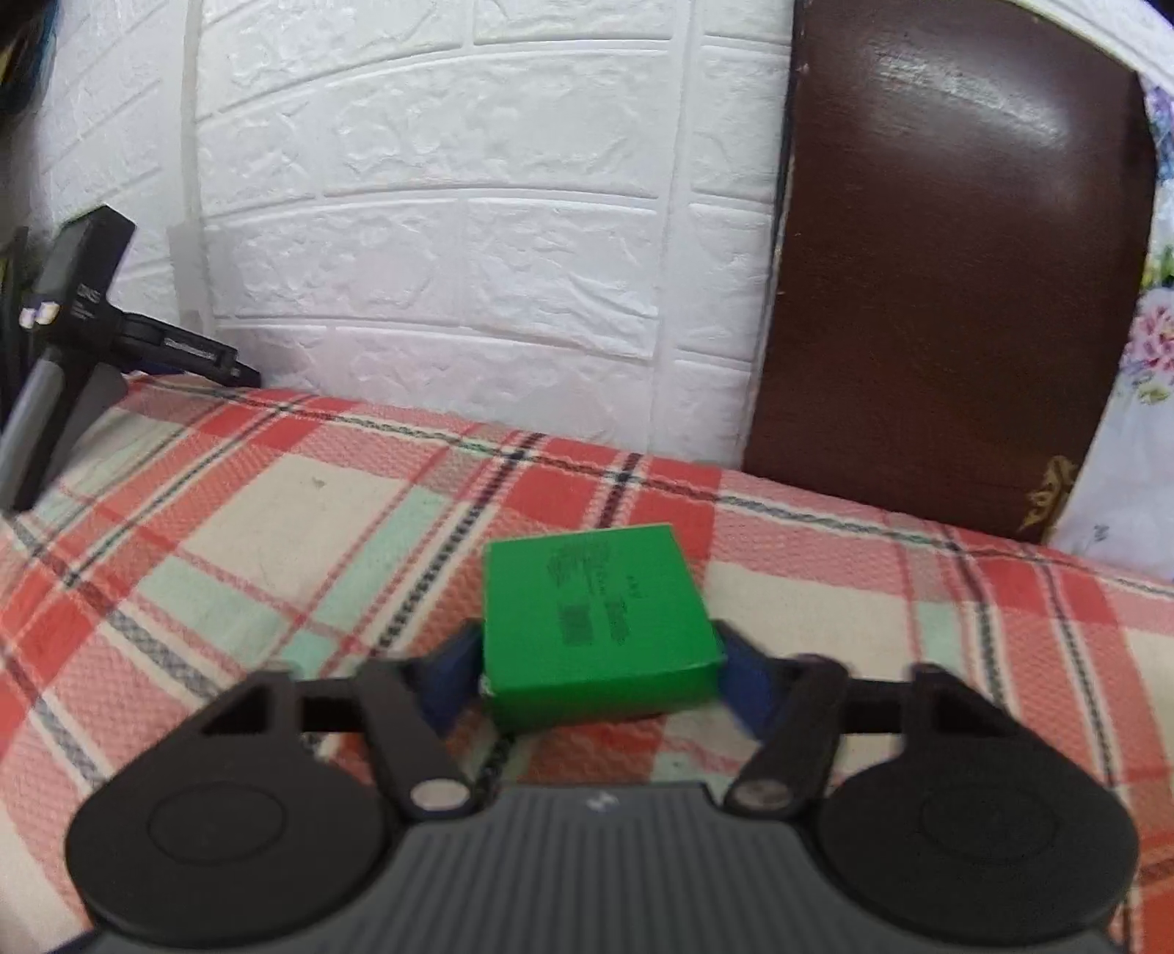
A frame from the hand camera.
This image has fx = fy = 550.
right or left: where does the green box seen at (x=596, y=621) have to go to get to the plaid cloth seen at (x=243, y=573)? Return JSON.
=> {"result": "left"}
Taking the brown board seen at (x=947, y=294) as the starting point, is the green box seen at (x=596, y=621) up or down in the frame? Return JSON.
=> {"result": "down"}
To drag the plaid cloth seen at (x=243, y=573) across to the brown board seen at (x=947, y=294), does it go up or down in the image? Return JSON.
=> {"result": "up"}
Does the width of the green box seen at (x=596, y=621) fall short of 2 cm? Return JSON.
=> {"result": false}
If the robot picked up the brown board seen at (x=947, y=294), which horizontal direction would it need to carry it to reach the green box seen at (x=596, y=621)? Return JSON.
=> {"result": "left"}
